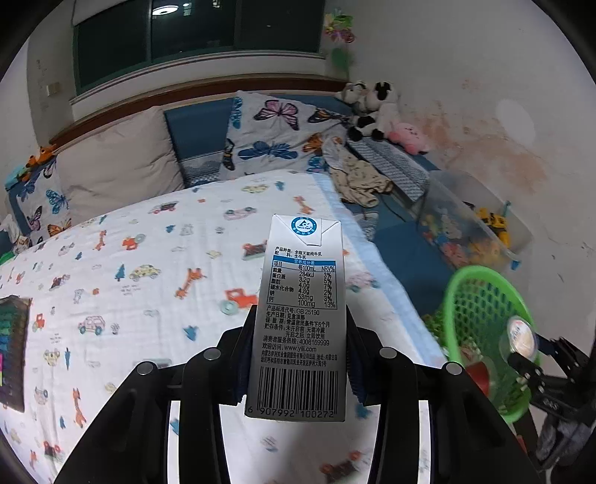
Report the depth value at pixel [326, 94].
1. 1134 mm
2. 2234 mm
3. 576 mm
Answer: 1. 1134 mm
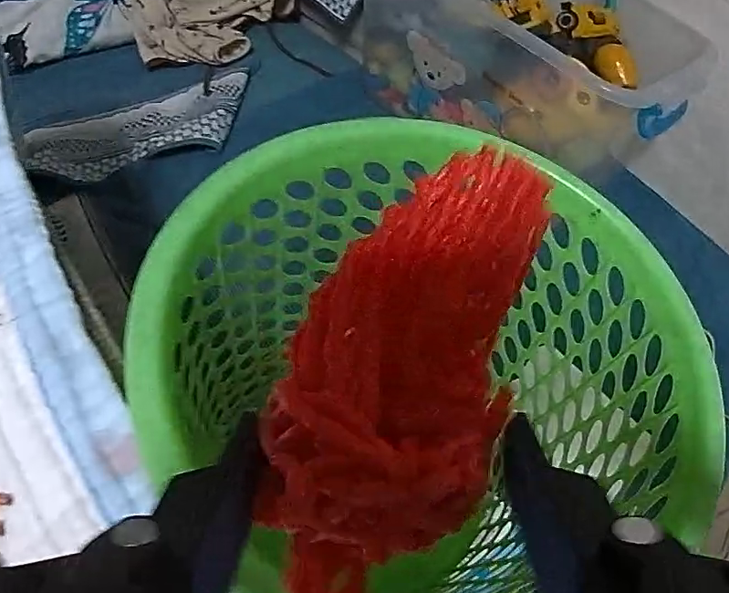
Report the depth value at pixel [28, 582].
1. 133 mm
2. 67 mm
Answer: 2. 67 mm
